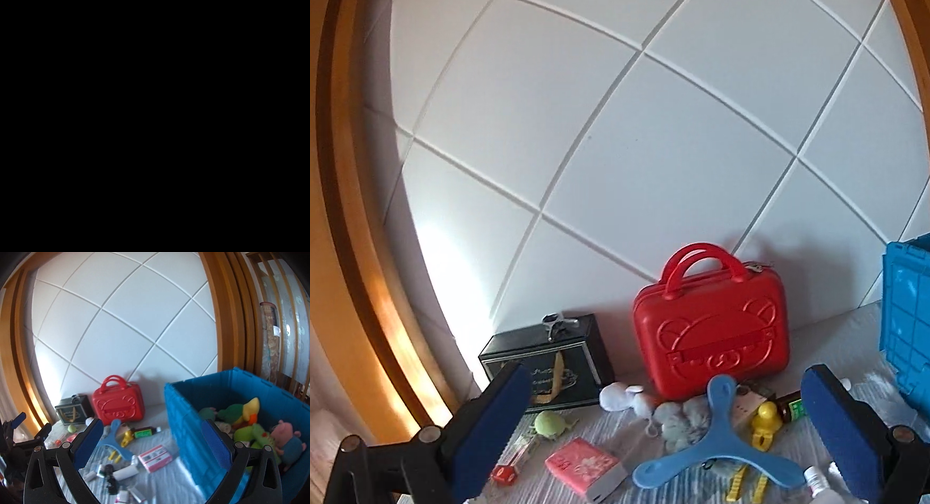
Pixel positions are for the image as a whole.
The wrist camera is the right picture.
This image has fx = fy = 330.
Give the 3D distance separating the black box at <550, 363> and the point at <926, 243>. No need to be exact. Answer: Roughly 747 mm.
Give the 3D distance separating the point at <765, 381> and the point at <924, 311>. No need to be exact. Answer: Roughly 371 mm.
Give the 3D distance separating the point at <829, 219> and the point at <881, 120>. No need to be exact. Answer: Roughly 323 mm.
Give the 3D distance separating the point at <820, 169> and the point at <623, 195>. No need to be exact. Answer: Roughly 461 mm.
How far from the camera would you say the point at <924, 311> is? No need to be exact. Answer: Close to 279 mm.
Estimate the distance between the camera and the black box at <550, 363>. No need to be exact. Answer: Maybe 650 mm.
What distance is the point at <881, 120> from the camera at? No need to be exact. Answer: It's roughly 585 mm from the lens.
